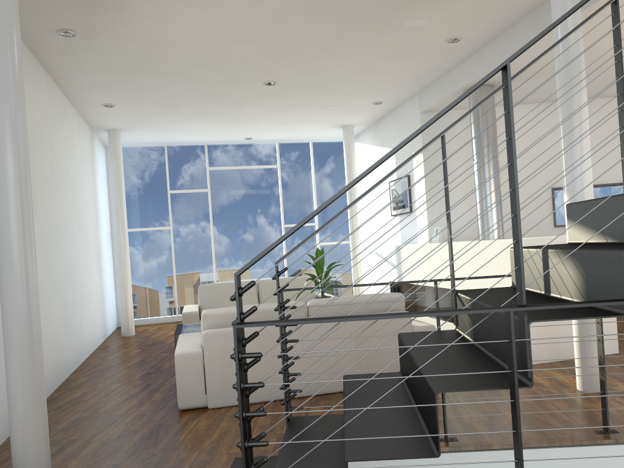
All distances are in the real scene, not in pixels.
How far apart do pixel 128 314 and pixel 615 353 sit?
493 cm

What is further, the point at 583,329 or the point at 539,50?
the point at 539,50

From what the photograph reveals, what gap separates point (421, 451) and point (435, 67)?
409 centimetres

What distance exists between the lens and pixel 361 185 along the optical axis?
24.9ft

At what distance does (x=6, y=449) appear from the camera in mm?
2657

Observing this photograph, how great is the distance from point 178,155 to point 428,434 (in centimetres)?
655

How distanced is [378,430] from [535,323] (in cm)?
241

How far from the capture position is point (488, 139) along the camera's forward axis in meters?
4.72

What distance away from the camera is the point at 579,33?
2.91 metres

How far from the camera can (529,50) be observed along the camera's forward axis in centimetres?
392

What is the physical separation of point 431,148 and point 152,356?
11.3ft

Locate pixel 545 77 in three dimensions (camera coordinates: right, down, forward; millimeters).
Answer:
(1999, -1462, 4634)

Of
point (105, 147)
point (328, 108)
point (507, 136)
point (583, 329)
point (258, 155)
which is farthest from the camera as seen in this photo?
point (258, 155)

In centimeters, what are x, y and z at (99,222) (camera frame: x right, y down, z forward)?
(-247, -29, 626)

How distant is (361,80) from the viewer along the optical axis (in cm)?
504

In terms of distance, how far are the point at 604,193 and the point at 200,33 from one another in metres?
4.34

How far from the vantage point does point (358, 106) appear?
5.97m

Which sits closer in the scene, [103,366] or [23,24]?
[23,24]

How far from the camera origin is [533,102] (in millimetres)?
5480

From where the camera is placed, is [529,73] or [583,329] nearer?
[583,329]

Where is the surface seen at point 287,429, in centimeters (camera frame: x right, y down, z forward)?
(-10, 73, 217)

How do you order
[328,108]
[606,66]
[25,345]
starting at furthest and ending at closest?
[328,108] → [606,66] → [25,345]

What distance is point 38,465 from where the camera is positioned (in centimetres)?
230
